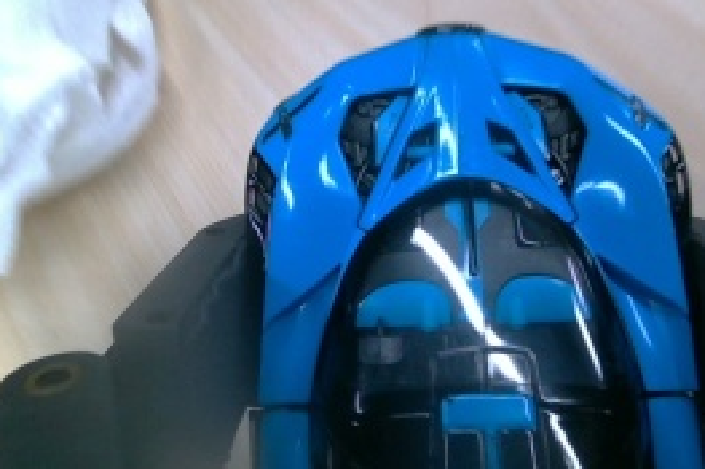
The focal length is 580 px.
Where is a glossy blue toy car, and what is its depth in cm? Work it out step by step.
Location: (470, 199)
Edge pixels: (266, 289), (681, 275)
Size in pixels = √((681 - 266)² + (289 - 275)²) = 415 px
True size ≈ 5.4 cm
Distance = focal length × true size / size in pixels = 580 × 5.4 / 415 = 7.5 cm
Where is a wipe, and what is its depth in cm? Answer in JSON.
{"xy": [14, 119], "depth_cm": 12.7}
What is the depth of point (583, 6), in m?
0.165
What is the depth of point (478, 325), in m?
0.071
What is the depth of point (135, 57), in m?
0.166
